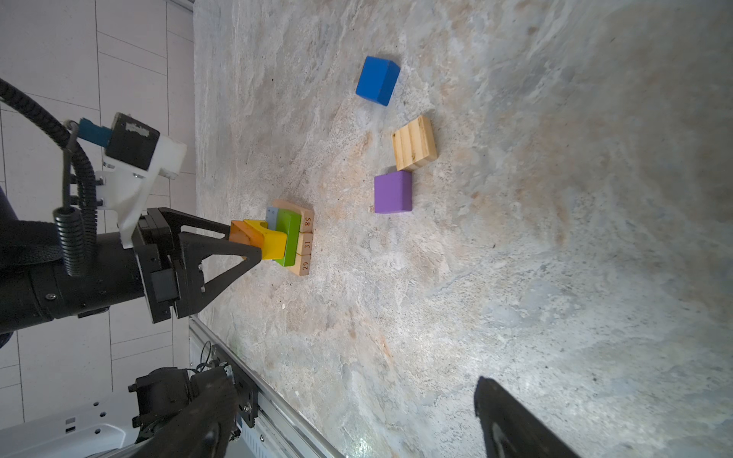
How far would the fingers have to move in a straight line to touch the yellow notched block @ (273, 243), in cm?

22.1 centimeters

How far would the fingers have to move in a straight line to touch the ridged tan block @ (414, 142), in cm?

17.0 centimeters

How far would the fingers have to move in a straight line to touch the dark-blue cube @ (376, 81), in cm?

22.4 centimeters

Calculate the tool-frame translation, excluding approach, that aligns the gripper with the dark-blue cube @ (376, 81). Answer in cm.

right: 2.3 centimeters, up: 10.8 centimeters

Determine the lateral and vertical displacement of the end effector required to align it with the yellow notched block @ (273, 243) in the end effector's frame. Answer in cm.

left: 8.7 centimeters, down: 3.9 centimeters

